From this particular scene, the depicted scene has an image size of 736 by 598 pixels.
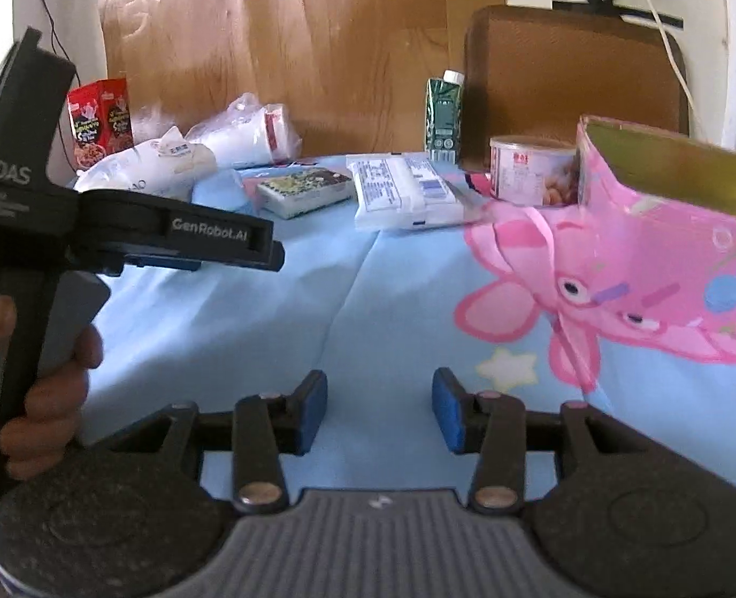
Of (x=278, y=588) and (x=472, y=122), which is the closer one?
(x=278, y=588)

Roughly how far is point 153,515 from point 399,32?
0.622m

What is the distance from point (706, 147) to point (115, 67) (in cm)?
101.3

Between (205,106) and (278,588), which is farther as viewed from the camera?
(205,106)

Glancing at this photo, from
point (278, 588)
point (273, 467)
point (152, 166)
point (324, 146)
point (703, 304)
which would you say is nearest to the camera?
point (278, 588)

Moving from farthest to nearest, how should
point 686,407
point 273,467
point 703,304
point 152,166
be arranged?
point 152,166, point 703,304, point 686,407, point 273,467

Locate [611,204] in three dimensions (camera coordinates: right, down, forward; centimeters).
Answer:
(12.8, -4.9, 17.8)

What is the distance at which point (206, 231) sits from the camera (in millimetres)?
143

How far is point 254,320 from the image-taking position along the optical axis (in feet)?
0.691

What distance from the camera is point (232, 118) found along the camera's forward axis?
0.525 meters

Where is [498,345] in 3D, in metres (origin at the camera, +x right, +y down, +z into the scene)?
(0.062, 0.022, 0.181)

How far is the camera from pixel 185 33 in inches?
21.44

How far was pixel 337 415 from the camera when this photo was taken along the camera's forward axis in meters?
0.154

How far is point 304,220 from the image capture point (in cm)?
32.7

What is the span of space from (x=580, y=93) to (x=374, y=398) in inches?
21.29

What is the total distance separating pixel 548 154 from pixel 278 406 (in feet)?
1.017

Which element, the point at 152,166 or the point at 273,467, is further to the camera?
the point at 152,166

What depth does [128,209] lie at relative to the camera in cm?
12.0

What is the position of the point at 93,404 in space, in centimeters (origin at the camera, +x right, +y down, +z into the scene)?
(-13.6, 5.3, 15.8)

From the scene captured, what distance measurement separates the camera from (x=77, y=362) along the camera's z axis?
0.148 metres

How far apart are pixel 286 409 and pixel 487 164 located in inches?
17.48

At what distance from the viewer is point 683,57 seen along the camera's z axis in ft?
1.283

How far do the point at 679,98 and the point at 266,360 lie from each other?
26.18 inches
